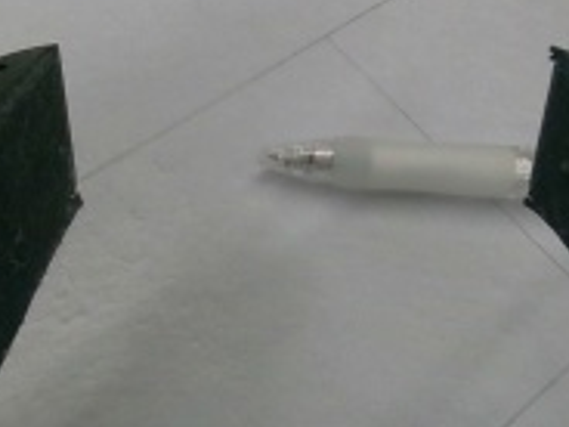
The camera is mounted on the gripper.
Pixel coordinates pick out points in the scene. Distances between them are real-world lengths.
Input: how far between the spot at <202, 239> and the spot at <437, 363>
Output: I'd say 5.4 centimetres.
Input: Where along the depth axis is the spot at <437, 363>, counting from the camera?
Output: The camera is 13.6 centimetres from the spot at <437, 363>.
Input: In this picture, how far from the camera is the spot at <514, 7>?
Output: Depth: 17.7 centimetres.
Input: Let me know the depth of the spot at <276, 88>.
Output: It's 16.2 centimetres away.
